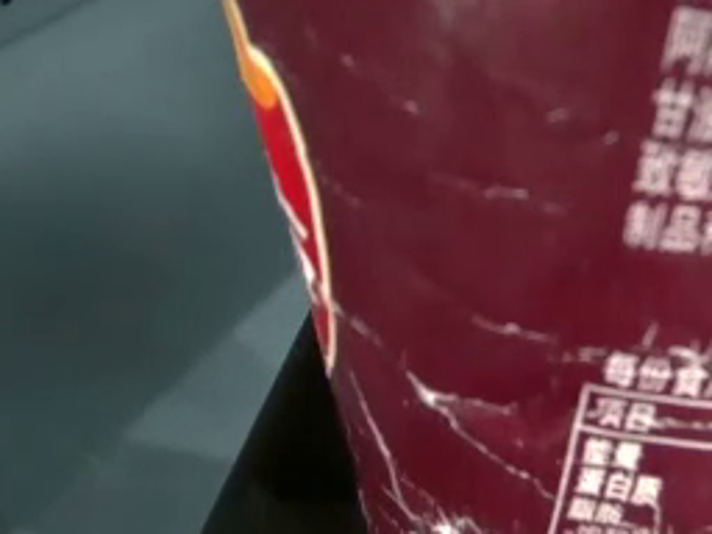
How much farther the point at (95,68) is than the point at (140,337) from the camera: 0.078 metres.
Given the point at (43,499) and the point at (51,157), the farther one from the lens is the point at (51,157).
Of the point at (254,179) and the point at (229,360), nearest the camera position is the point at (229,360).
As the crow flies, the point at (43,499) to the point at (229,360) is 0.064 metres.
